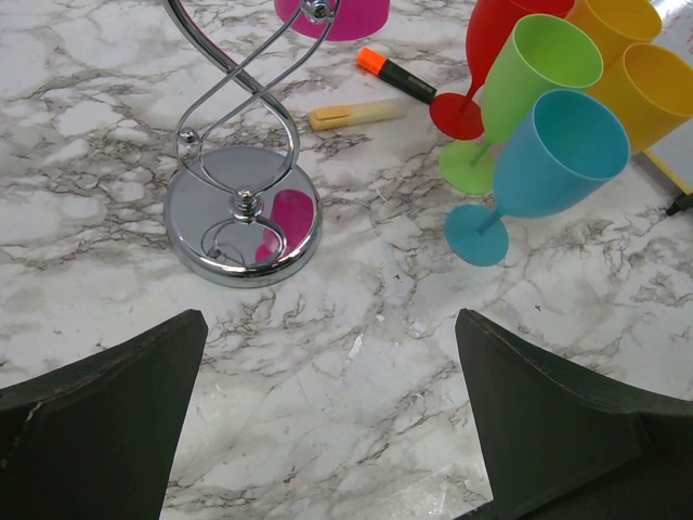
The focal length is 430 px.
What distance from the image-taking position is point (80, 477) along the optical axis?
0.080m

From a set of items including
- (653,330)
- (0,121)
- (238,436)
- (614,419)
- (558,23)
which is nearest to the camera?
(614,419)

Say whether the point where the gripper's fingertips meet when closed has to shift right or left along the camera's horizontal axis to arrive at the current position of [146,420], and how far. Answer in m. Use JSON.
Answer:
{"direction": "left", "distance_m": 0.044}

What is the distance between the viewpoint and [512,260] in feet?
1.499

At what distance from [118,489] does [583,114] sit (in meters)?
0.382

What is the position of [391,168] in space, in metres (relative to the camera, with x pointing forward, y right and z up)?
(0.473, 0.046, 0.108)

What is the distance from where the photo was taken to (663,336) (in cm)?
45.9

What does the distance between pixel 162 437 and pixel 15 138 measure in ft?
1.382

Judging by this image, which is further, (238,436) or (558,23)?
(558,23)

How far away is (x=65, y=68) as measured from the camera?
0.439 meters

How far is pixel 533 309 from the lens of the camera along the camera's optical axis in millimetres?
438

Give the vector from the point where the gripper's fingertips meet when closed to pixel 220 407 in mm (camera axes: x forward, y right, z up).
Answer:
(190, -98, -96)

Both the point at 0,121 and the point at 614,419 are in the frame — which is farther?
the point at 0,121

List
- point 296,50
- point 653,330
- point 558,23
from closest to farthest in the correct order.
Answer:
point 558,23, point 653,330, point 296,50

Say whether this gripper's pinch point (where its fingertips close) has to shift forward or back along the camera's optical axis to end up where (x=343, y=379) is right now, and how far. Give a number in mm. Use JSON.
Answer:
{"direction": "forward", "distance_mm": 220}

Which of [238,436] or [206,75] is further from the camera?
[206,75]

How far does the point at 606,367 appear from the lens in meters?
0.429

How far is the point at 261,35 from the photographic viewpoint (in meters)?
0.516

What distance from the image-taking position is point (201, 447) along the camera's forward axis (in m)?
0.326

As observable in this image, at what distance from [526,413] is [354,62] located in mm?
525

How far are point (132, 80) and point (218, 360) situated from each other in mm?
318

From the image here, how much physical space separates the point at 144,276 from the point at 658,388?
0.514 metres

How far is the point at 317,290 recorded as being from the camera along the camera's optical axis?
0.397 meters

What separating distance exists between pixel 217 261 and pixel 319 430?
0.555ft

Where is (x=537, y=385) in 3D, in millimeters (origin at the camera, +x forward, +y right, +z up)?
(86, 38, -25)

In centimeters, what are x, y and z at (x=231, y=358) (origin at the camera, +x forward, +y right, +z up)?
(35.7, -10.0, -7.8)

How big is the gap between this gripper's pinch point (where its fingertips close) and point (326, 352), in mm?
234
